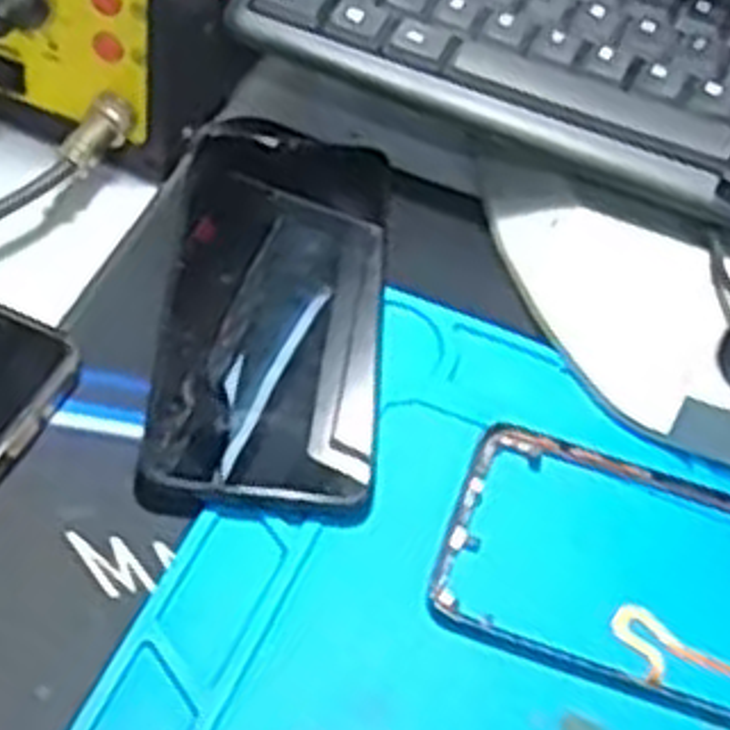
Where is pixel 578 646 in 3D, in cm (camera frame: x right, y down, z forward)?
(6.3, 8.4, 41.7)

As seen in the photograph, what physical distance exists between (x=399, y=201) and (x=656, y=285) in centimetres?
10.0

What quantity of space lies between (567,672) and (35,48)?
0.952 ft

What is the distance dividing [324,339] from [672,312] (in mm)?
117

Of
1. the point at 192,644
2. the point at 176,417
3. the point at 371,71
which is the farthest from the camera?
the point at 371,71

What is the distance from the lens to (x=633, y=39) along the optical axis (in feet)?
1.664

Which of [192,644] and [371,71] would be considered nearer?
[192,644]

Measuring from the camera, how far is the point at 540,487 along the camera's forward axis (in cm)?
44.8

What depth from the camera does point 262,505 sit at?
43.1 centimetres

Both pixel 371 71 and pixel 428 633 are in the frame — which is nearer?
pixel 428 633

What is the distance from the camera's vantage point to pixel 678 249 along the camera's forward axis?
0.485m

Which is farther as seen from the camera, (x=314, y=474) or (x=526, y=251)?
(x=526, y=251)

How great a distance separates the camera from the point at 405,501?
0.437m

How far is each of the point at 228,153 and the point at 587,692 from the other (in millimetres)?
240

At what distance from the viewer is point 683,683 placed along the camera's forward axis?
0.413 m

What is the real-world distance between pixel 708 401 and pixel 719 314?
0.107ft

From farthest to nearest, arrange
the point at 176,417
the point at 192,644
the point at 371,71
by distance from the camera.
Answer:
the point at 371,71 > the point at 176,417 > the point at 192,644

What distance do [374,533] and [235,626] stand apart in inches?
2.11

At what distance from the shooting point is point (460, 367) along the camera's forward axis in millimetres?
476

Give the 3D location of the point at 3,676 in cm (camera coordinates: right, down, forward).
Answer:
(-10.5, 9.1, 39.1)

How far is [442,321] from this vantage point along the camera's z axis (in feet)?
1.602

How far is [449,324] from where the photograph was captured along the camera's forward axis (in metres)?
0.488

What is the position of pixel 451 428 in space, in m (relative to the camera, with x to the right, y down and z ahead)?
(0.028, 0.021, 0.457)
